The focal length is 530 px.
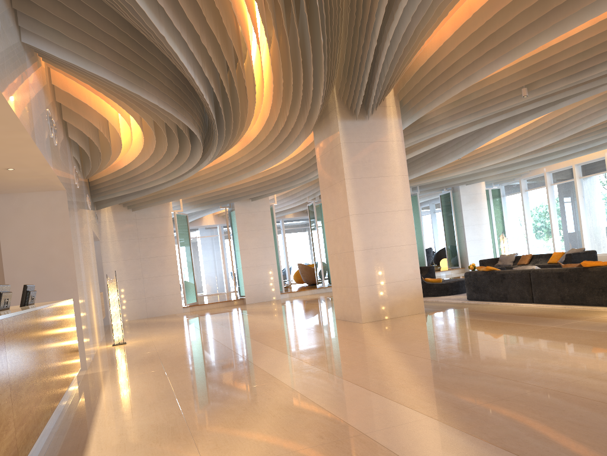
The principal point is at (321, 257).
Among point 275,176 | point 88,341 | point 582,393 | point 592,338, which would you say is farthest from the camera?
point 275,176

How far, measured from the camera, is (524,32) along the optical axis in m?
6.62

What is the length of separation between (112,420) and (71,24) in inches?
150

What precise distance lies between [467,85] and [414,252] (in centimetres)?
296

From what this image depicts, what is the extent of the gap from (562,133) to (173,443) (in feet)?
42.1

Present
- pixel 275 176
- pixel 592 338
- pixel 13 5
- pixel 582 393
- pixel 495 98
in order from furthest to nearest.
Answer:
pixel 275 176 → pixel 495 98 → pixel 592 338 → pixel 13 5 → pixel 582 393

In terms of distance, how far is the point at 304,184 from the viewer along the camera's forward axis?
1837cm

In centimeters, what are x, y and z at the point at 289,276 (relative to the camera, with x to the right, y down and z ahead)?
(-161, 90, 2639)

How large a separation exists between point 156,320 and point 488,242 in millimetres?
13433

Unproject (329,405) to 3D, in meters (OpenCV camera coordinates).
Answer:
(0.06, 1.16, 4.17)

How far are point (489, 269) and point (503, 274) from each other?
0.43 meters

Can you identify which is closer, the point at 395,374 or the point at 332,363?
the point at 395,374

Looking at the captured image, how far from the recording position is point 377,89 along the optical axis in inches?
324

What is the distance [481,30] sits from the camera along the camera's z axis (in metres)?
6.87

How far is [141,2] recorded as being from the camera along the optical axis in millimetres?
4565

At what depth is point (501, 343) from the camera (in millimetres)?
5822

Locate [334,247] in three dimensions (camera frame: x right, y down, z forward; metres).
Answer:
(0.24, -0.20, 9.85)

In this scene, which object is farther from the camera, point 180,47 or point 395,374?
point 180,47

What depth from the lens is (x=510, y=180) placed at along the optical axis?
21.9 meters

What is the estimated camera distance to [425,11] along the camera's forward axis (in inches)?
223

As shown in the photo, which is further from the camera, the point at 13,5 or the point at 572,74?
the point at 572,74

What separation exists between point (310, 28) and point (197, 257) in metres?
18.2

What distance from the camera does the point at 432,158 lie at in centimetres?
1541
